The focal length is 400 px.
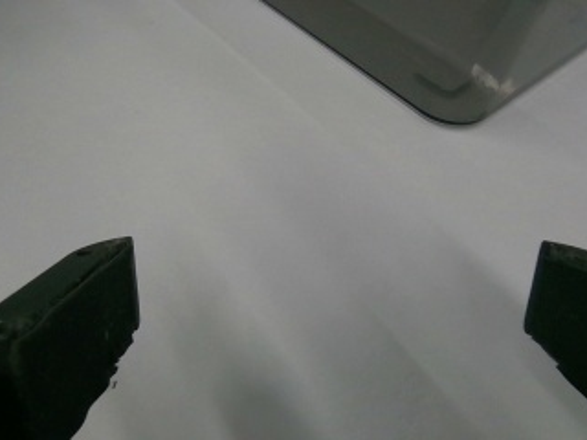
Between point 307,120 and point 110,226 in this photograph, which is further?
point 307,120

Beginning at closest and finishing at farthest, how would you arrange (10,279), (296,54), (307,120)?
(10,279) → (307,120) → (296,54)

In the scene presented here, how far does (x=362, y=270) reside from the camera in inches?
5.54

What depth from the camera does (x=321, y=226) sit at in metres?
0.151

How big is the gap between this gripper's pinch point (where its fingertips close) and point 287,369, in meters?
0.042

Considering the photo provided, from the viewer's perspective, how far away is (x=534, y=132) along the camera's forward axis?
179 millimetres

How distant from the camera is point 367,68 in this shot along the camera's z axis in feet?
0.655

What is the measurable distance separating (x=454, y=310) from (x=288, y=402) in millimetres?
62

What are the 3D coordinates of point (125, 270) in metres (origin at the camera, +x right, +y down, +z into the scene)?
(-0.033, 0.010, 0.077)

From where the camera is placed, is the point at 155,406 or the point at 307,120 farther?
the point at 307,120

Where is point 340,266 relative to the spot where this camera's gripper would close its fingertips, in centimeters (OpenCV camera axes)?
(0.8, 1.0, 2.9)

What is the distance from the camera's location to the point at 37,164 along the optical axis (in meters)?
0.167

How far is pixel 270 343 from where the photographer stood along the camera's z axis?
126 mm

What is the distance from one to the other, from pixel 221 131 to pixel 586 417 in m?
0.164

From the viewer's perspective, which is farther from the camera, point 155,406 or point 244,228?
point 244,228

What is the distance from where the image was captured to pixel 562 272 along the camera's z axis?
0.238 feet

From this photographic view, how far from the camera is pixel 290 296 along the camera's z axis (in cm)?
13.5

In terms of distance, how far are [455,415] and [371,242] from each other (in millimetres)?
61

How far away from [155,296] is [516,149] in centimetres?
15.9

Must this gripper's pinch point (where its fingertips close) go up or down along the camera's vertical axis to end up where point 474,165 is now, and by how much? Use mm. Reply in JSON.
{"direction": "up", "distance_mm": 29}

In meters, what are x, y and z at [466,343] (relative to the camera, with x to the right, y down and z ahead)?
(0.055, 0.039, 0.127)

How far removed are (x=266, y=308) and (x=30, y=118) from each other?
0.475 feet

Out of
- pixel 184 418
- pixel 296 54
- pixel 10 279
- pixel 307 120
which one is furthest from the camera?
pixel 296 54

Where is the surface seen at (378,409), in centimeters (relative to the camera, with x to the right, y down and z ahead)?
(2.5, 5.5, 11.6)

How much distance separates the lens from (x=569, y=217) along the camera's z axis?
0.506 ft

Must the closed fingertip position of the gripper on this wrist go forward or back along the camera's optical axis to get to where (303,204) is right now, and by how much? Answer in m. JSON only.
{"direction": "forward", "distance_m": 0.043}
